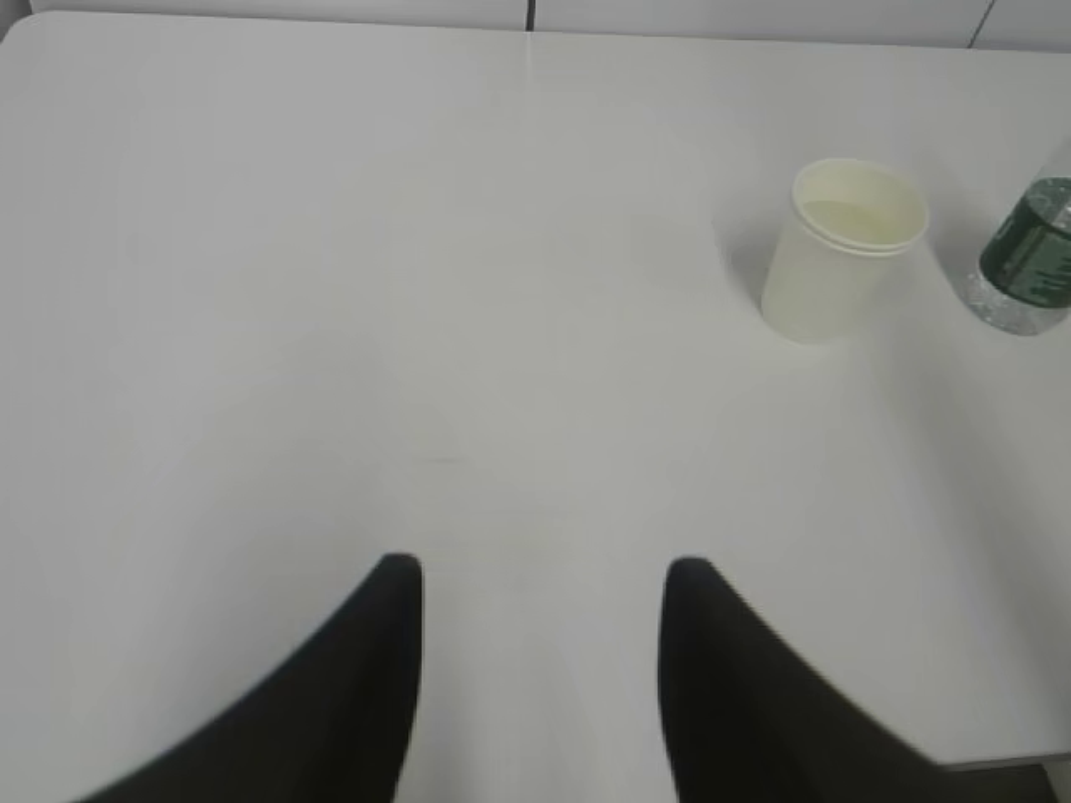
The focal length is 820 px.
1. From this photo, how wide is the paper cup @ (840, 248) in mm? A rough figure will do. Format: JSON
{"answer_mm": 60}
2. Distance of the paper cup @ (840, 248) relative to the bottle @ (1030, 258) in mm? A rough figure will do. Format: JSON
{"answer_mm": 134}
